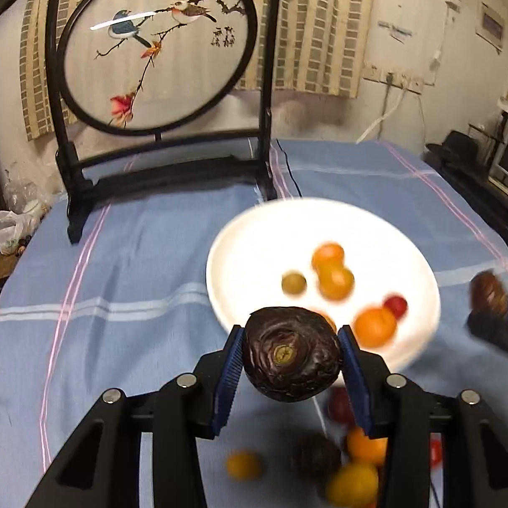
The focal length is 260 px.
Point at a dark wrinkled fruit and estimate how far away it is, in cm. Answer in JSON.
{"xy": [293, 358], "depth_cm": 9.8}
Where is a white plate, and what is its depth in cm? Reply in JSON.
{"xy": [274, 237], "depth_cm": 32.1}
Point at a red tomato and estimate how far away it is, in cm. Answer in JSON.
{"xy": [395, 304], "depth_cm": 23.6}
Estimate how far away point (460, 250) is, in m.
0.357
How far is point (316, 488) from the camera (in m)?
0.144
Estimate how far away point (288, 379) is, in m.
0.096
